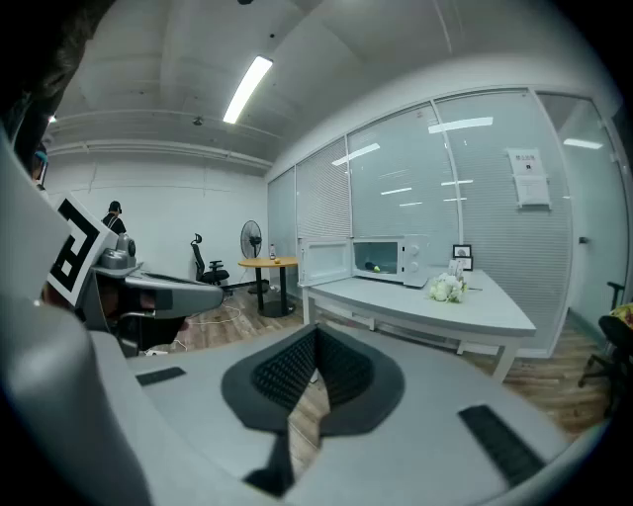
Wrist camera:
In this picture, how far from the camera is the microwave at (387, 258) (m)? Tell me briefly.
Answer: That's 0.84 m.
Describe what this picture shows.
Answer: A wide fisheye view from a robot's gripper shows an office room with a white table holding an open microwave, white flowers and small frames, plus a round wooden table, a fan and office chairs near glass partitions.
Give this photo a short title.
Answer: Office seen through a fisheye lens
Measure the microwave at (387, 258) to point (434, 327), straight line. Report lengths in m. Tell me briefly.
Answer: I'd say 0.53 m.
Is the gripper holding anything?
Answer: No, it looks empty
